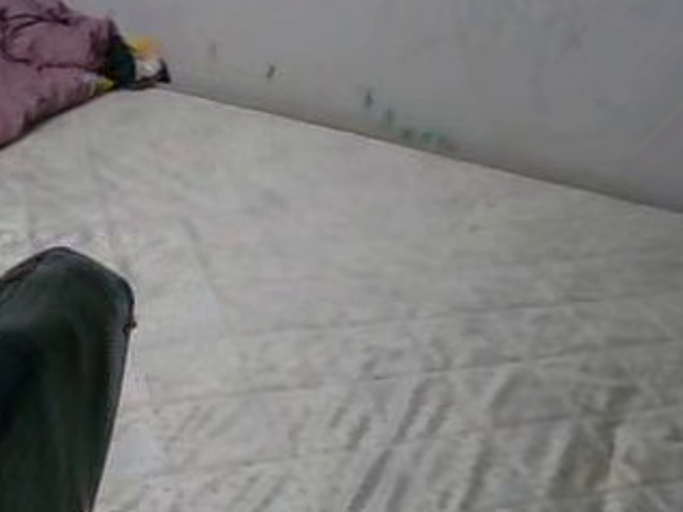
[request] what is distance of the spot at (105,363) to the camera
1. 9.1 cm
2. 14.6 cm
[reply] 1
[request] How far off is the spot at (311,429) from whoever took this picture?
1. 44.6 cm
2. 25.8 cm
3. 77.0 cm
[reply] 3
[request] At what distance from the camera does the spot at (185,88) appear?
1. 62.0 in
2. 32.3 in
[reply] 1
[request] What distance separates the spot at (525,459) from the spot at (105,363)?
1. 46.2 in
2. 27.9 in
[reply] 2
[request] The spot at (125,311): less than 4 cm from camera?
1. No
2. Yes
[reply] 1
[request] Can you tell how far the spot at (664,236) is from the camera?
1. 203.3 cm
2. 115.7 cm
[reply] 2
